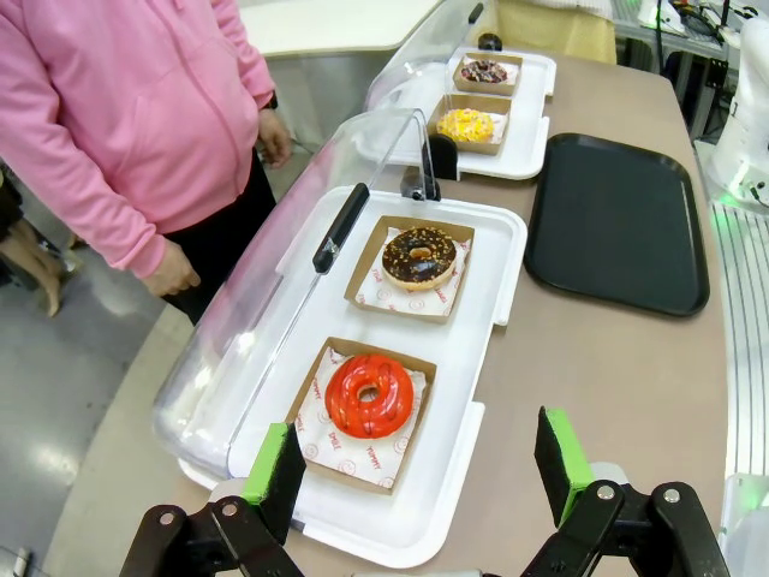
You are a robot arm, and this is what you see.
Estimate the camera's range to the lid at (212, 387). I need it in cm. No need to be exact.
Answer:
Its depth is about 31 centimeters.
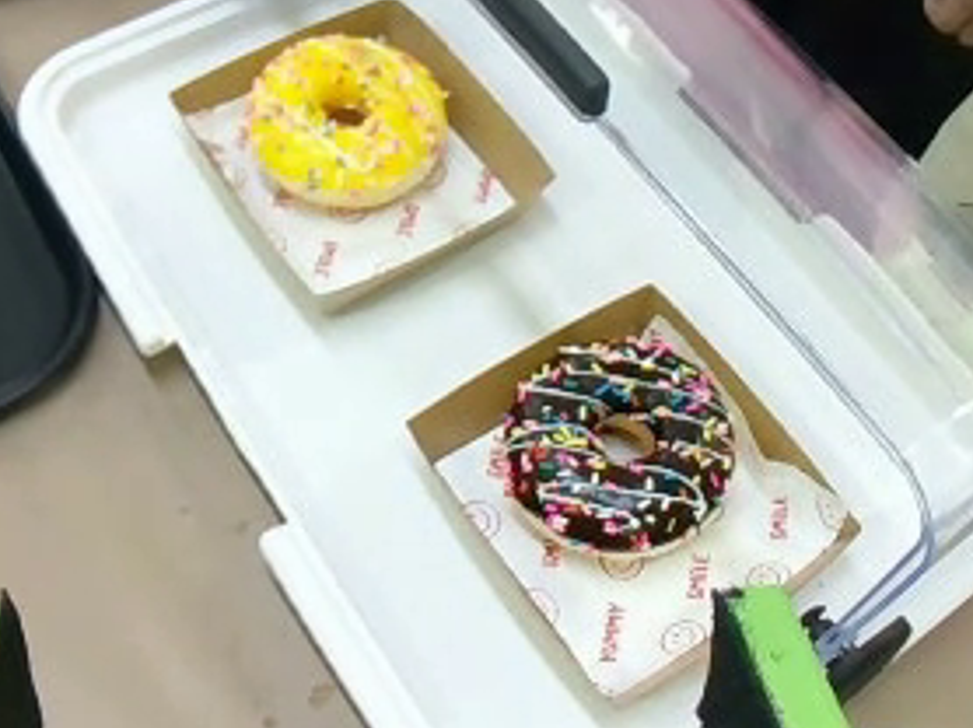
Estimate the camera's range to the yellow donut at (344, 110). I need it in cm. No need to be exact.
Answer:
Its depth is about 60 centimeters.
